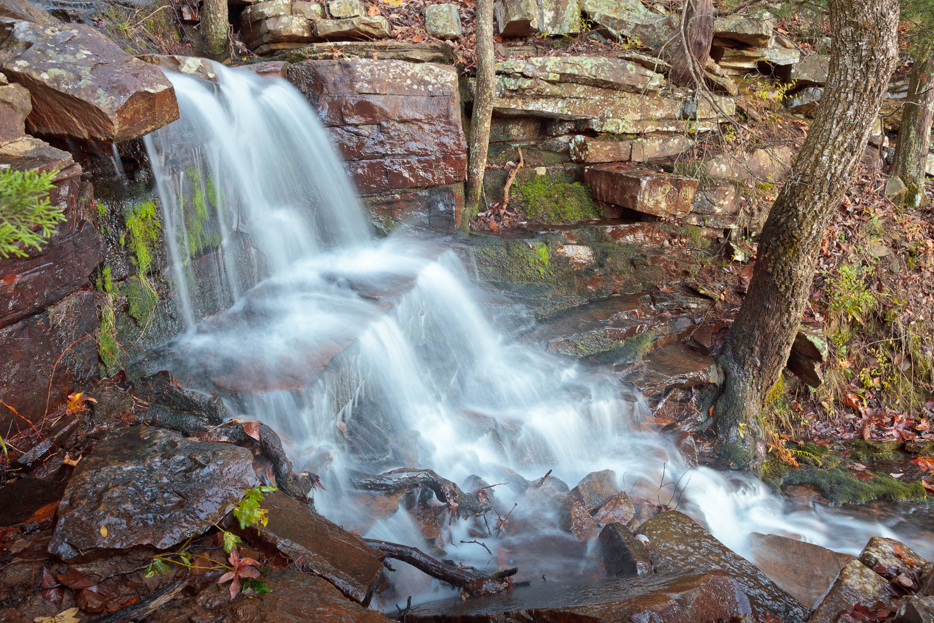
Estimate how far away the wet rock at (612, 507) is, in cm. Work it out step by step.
Endpoints: (596, 524), (628, 495)
Physical size ≈ 32.8 cm
Size in the image = √((628 − 596)² + (524 − 495)²) = 43 px
Focal length ≈ 560 px
Depth = focal length × physical size / size in the image = 560 × 32.8 / 43 = 427.2 cm
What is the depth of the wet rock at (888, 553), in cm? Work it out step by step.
Endpoints: (860, 553), (926, 561)
Physical size ≈ 37.0 cm
Size in the image = √((926 − 860)² + (561 − 553)²) = 66 px
Depth = focal length × physical size / size in the image = 560 × 37.0 / 66 = 313.9 cm
